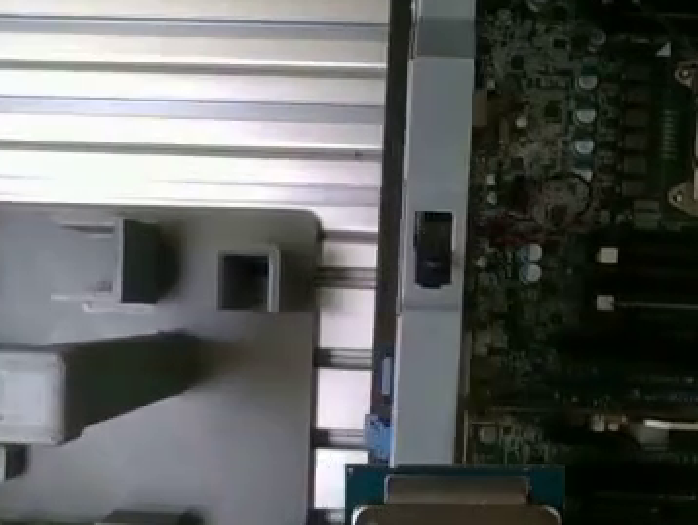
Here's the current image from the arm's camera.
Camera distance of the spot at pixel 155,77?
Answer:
About 39.1 centimetres from the camera.
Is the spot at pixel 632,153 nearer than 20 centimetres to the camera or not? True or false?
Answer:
false
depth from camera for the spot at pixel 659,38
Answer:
Its depth is about 34.6 centimetres.
